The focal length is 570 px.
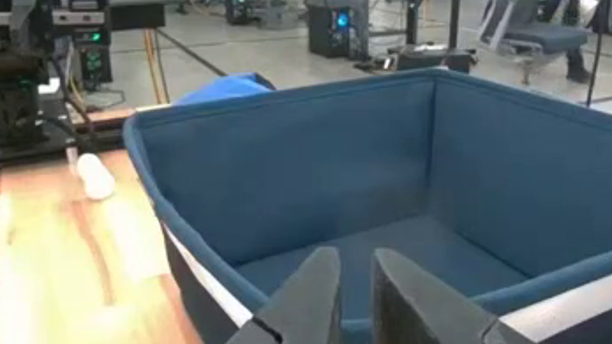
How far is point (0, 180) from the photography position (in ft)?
2.052

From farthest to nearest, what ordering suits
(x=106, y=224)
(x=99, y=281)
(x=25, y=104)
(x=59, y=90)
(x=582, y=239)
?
1. (x=59, y=90)
2. (x=25, y=104)
3. (x=106, y=224)
4. (x=99, y=281)
5. (x=582, y=239)

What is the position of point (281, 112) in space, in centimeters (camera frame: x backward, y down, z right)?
(-44.8, -4.7, -1.9)

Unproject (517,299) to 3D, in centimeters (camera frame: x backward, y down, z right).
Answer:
(-19.2, 4.3, 7.2)

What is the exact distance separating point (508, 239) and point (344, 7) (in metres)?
4.516

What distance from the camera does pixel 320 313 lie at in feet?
0.251

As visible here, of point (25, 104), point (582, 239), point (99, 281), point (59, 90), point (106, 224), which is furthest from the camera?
point (59, 90)

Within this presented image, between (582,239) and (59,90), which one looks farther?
(59,90)

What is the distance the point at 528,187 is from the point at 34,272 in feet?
1.268

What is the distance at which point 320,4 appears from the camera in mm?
4881

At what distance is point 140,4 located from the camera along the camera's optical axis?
1.093 m

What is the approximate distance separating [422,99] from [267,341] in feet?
1.486

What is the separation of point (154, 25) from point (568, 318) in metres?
1.059

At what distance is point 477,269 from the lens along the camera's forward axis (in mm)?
436

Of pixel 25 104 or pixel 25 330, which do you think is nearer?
pixel 25 330

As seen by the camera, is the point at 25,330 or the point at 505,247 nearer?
the point at 25,330

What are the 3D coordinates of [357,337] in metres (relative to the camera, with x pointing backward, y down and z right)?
(-0.173, 0.050, 0.016)

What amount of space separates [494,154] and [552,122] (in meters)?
0.057

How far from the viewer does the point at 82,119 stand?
744 millimetres

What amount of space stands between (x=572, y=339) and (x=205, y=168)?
273mm

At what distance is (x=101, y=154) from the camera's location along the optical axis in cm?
69.9

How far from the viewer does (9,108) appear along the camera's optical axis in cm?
64.7

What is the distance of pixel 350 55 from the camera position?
186.97 inches
